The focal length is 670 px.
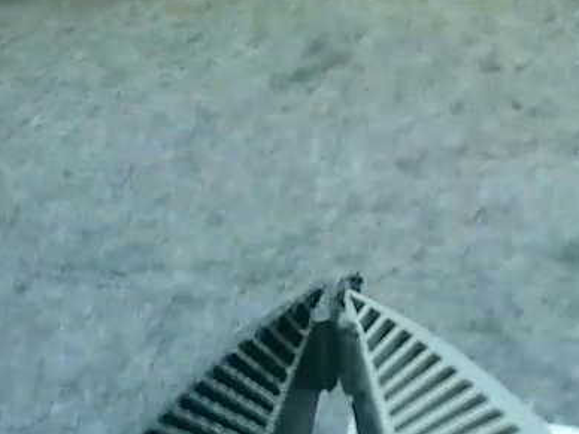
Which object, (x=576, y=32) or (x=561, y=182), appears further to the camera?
(x=576, y=32)

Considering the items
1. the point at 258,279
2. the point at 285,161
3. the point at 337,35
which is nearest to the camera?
the point at 258,279

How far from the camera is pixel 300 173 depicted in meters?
0.258

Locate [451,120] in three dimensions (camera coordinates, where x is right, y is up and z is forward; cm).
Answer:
(6.4, 3.9, 26.3)

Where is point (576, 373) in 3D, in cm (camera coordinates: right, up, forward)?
(8.2, -4.5, 18.8)

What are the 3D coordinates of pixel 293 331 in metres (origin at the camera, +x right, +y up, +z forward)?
(0.001, -0.020, 0.118)

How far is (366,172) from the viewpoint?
252mm

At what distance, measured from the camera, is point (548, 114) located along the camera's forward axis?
0.256 metres

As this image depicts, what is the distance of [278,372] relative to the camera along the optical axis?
0.108 m

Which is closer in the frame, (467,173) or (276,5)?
(467,173)

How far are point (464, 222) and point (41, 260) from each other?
152 millimetres

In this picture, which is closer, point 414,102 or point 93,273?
point 93,273

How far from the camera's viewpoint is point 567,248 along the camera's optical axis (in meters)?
0.216

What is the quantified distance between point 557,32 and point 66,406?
0.798ft

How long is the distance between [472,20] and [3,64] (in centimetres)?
22.4

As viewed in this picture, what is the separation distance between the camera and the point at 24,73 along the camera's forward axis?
33.0 centimetres

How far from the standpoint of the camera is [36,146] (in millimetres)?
294

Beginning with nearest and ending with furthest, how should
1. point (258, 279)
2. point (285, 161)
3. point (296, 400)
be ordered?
point (296, 400) → point (258, 279) → point (285, 161)

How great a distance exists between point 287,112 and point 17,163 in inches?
4.43

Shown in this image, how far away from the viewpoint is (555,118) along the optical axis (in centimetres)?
25.4

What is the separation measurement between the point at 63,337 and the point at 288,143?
0.108 meters

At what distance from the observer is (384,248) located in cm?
22.9

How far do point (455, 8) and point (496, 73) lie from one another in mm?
53
